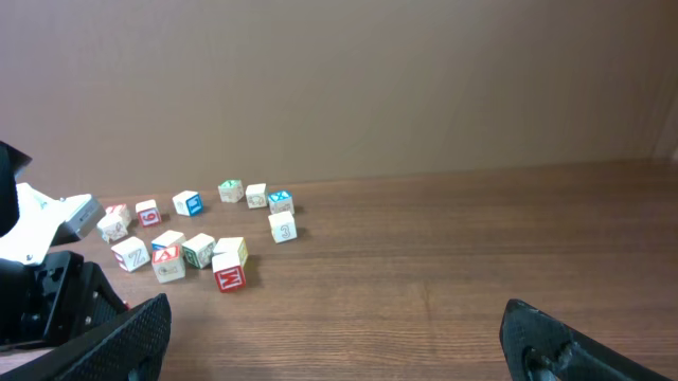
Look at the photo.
Am I to the right of the bird cube located at (130, 252), meaning I should slide left?
yes
Along the approach direction, how far is the bird cube located at (130, 252) past the fingertips?
287mm
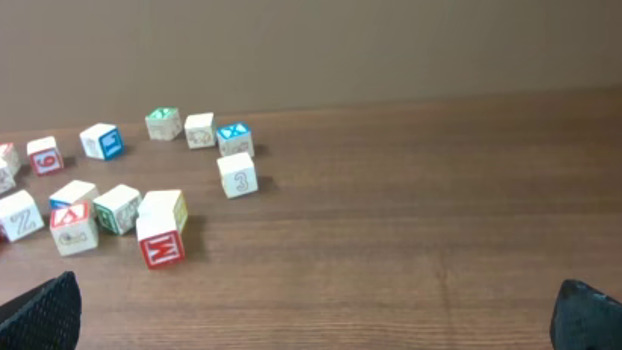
Am I to the right of the bird cube located at (15, 212), meaning I should slide left?
yes
Along the approach direction, how far is the bird cube located at (15, 212) past the fingertips?
284mm
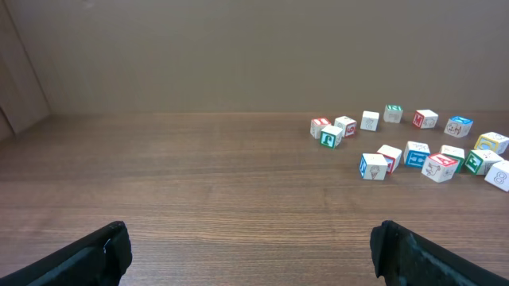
Am I to the right of the bird cube located at (374, 163), meaning I should slide left?
no
Along the approach direction, how far is the bird cube located at (374, 163) past the fingertips?
257mm
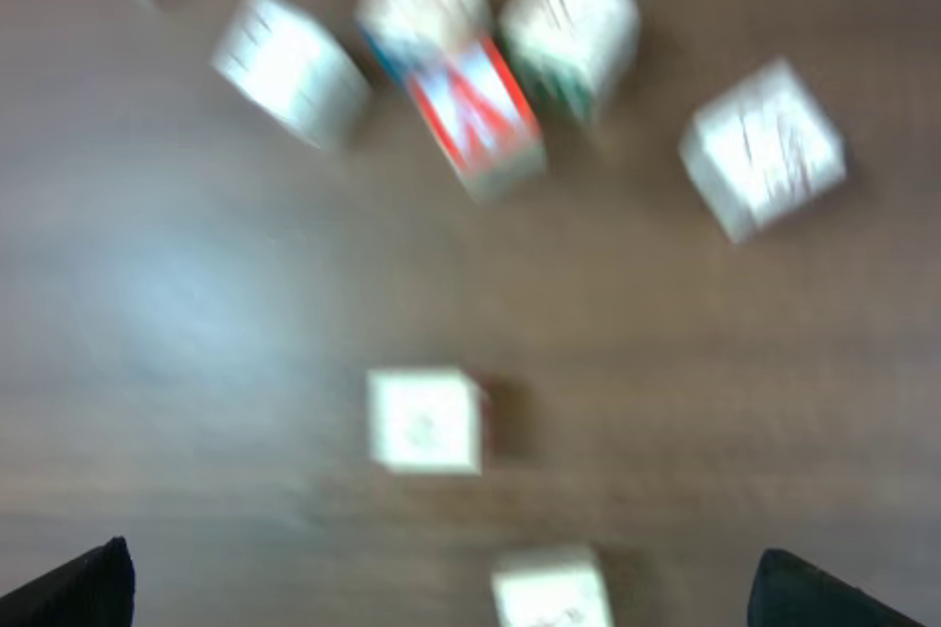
Am I to the right of the bird cube located at (281, 58), meaning I should slide left?
yes
Along the approach direction, how far is the aeroplane cube located at (467, 91) past the fingertips?
142mm
